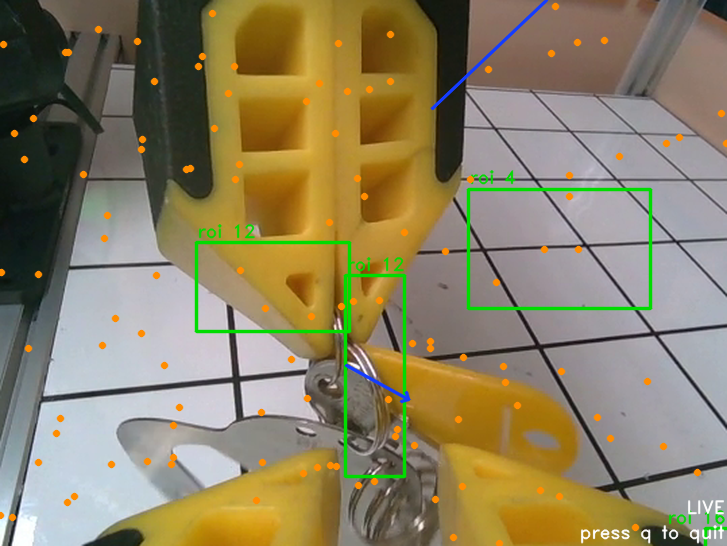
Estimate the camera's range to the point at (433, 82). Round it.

9 cm or so.

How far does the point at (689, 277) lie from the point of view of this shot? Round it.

Roughly 45 cm.

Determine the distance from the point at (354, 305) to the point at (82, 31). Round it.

roughly 66 cm

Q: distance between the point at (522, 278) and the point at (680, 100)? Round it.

Best guess: 54 cm.

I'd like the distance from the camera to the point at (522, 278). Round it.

Estimated at 41 cm.

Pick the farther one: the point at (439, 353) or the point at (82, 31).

It's the point at (82, 31).

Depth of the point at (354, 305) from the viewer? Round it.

Maybe 9 cm.

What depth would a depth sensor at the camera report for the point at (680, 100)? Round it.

75 cm from the camera.

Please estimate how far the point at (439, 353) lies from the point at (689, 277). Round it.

~26 cm

